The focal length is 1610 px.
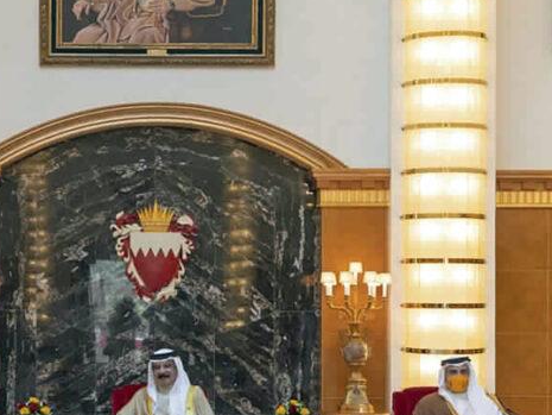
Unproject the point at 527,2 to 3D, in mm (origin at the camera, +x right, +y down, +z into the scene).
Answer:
(1984, -1612, 12855)

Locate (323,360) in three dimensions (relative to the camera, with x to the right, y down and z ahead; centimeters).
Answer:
(36, 118, 1242)

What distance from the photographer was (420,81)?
40.1 ft

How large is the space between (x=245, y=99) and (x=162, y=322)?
186 centimetres

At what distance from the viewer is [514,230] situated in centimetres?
1275

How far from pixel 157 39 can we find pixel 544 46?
3063mm

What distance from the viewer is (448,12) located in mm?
12124

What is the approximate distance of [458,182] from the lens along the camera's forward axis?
12078 millimetres

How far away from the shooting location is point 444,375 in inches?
417

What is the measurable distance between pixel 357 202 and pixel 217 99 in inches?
53.5

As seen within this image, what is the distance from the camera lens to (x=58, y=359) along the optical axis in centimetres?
1239

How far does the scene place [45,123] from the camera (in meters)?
12.5

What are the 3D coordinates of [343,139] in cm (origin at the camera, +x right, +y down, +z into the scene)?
(53, -53, 1263)

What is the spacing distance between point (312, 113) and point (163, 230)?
58.6 inches

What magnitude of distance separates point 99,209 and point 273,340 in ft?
5.56

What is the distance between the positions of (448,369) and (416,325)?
1.51m

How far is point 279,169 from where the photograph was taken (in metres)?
12.6

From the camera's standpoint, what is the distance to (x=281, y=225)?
41.2 ft
